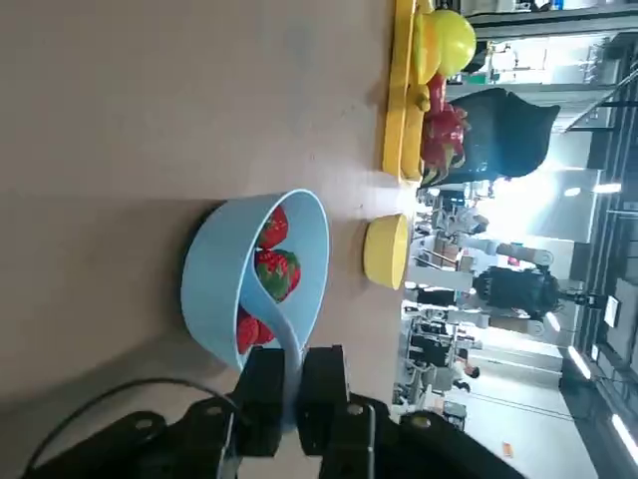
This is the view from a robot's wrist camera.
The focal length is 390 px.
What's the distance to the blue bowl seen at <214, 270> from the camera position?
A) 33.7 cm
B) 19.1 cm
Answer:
B
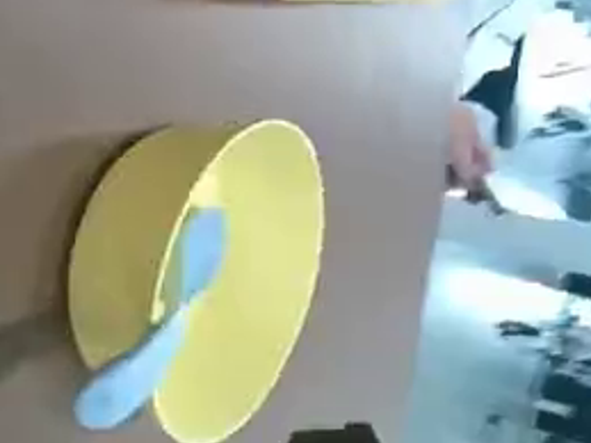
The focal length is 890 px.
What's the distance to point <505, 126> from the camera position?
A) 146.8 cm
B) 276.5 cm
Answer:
A
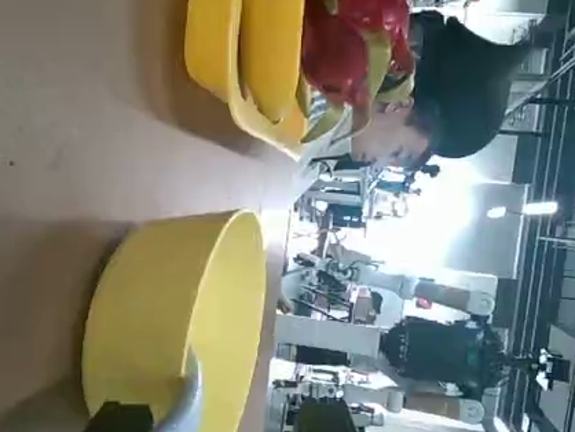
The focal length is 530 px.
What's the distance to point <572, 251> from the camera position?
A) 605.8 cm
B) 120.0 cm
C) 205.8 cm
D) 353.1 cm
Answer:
A
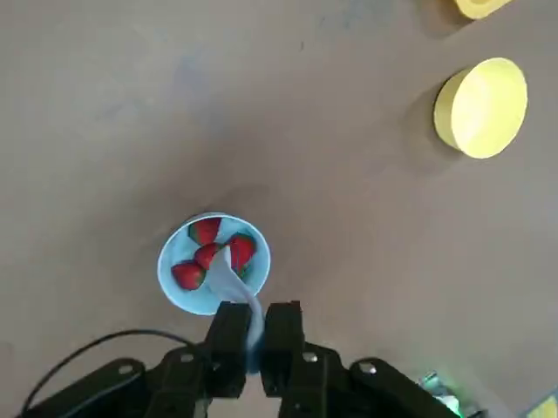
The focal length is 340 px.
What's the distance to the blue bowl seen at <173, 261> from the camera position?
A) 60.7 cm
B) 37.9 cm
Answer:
B
